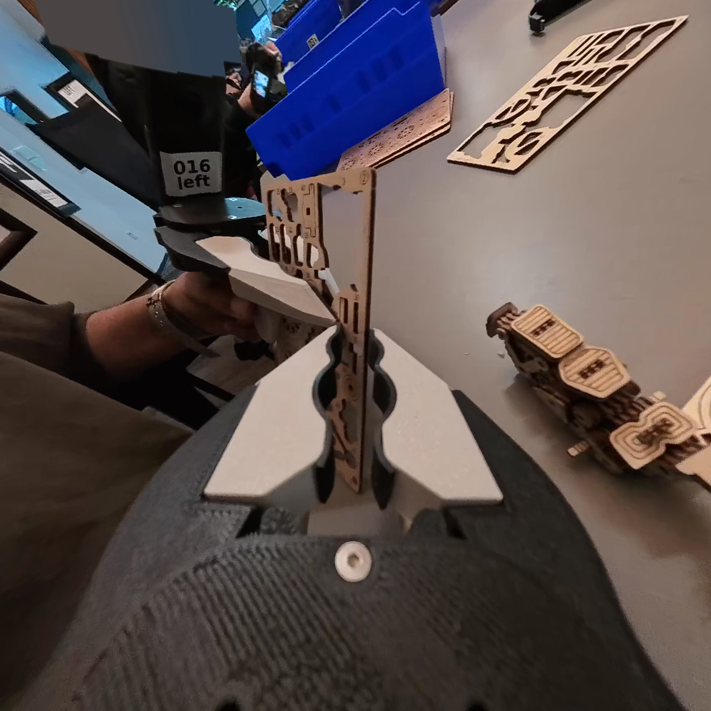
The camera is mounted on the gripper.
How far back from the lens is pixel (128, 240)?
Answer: 3535 millimeters
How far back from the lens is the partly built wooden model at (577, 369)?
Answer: 110 millimeters
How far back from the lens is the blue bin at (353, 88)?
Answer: 387 millimeters
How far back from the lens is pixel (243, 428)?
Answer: 79 millimeters
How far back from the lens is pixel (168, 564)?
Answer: 53 millimeters
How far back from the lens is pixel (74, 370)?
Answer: 324 millimeters
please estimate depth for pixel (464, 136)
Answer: 315 millimeters
